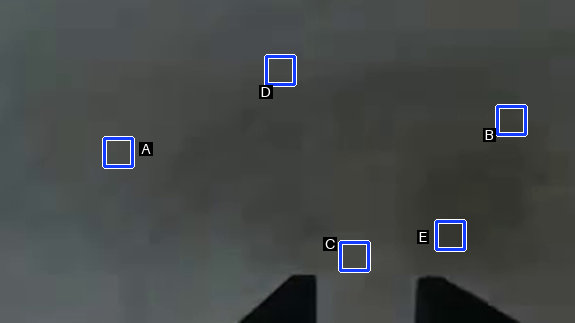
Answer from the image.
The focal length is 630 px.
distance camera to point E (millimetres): 118
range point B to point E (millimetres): 24
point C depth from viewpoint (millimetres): 121
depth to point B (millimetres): 111
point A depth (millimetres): 122
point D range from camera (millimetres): 114
